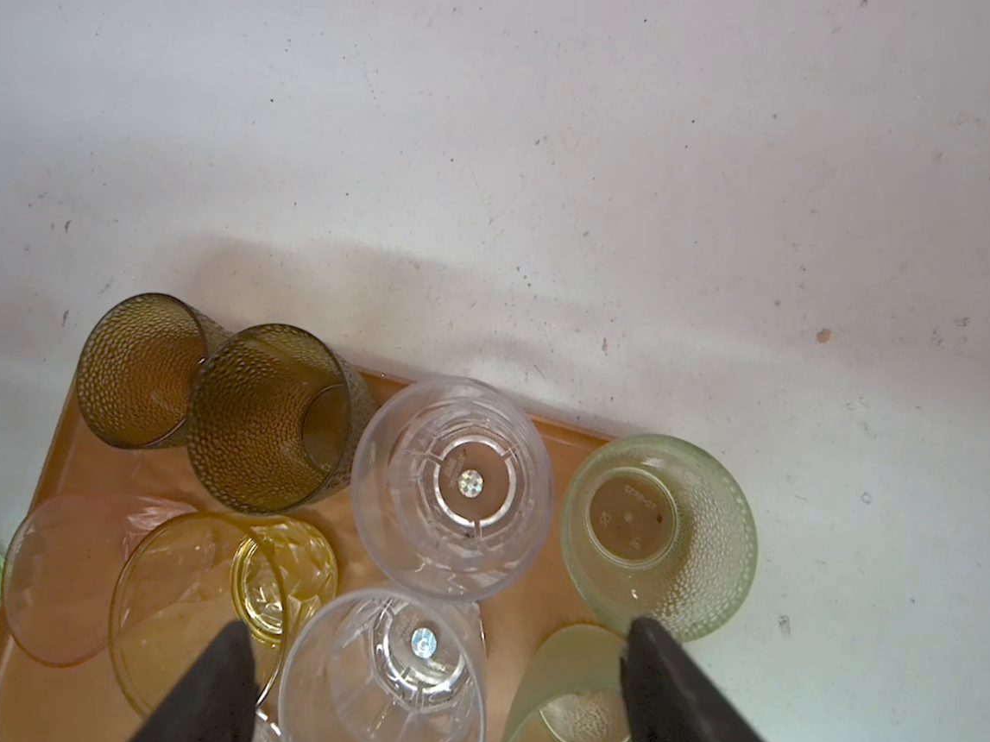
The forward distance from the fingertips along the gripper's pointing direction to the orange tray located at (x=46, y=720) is 149 millimeters.
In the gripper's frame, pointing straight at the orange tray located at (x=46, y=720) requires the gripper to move down.
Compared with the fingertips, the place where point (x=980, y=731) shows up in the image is lower.
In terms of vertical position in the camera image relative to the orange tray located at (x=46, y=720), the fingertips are further up.
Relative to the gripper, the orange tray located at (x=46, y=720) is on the left.
